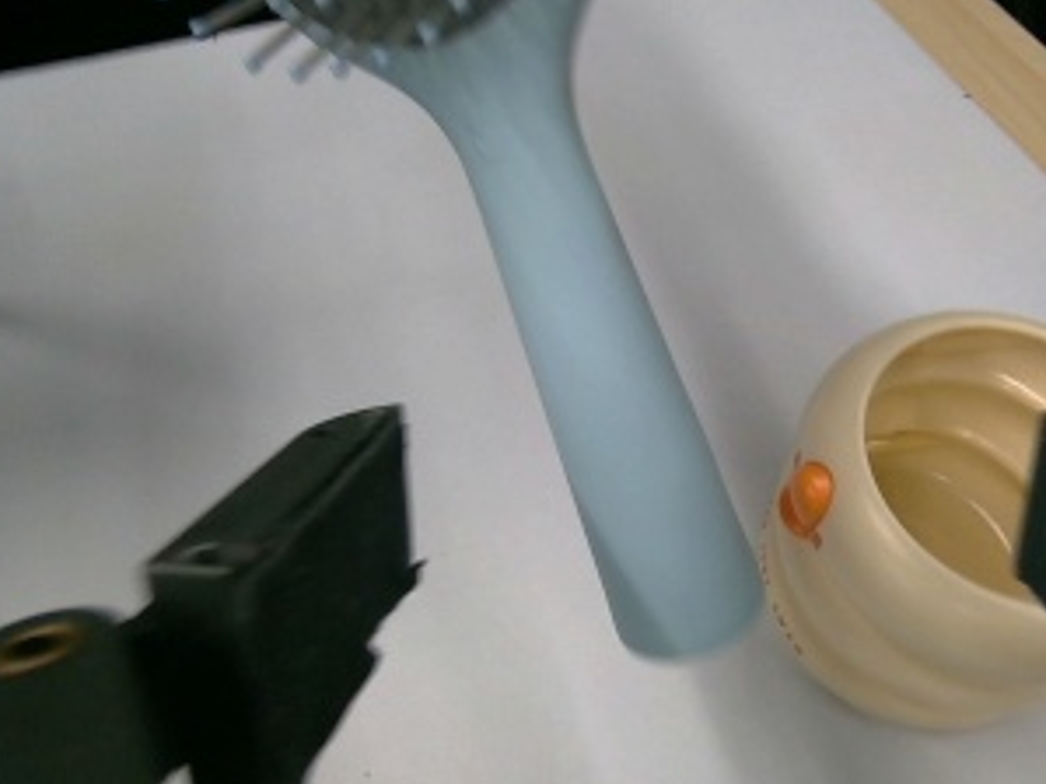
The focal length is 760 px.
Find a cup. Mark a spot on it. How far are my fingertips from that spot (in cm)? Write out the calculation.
Where the fingertips would meet: pixel (699, 432), depth ≈ 11.2 cm
Cup: pixel (921, 631), depth ≈ 17.9 cm
Forward = object depth - fingertip depth = 17.9 - 11.2 = 6.7 cm
Right of the fingertips ≈ 5.8 cm
Down from the fingertips ≈ 5.1 cm
Distance = √(forward² + right² + down²) = √(6.7² + 5.8² + 5.1²) = 10.2 cm
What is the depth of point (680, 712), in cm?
24.8
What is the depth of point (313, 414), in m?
0.305
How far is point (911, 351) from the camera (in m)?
0.213
